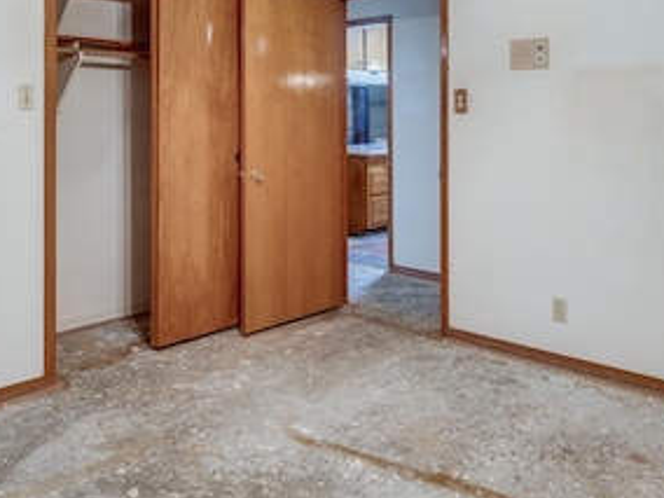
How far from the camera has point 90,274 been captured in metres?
3.87

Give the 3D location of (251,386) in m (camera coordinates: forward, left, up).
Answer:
(3.08, 0.37, -0.61)

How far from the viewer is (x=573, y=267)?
3.29 meters

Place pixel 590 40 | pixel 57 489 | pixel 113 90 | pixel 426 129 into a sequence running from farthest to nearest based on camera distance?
pixel 426 129
pixel 113 90
pixel 590 40
pixel 57 489

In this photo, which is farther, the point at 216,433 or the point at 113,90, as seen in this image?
the point at 113,90

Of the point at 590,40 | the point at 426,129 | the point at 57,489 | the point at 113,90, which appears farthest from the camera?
the point at 426,129

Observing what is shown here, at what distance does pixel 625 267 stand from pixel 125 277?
2793 mm

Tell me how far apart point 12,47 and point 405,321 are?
2644mm

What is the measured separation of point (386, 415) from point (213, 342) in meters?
1.21

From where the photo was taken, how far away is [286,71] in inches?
146

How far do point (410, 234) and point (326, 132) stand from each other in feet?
5.20

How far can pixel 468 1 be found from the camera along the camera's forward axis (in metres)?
3.41

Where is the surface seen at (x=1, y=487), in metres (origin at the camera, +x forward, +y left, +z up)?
(2.26, 1.10, -0.77)

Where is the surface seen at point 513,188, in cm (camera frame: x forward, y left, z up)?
(343, -93, 33)

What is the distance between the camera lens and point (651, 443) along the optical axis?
2.65m

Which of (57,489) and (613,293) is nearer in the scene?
(57,489)

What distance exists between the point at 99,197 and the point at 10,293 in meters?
1.09

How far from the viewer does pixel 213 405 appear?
288cm

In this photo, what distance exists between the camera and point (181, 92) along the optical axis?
3.37 m

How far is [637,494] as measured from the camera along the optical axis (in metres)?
2.31

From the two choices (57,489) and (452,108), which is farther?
(452,108)

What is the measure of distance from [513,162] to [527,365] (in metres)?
1.02

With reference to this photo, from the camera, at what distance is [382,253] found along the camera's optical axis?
20.2 feet
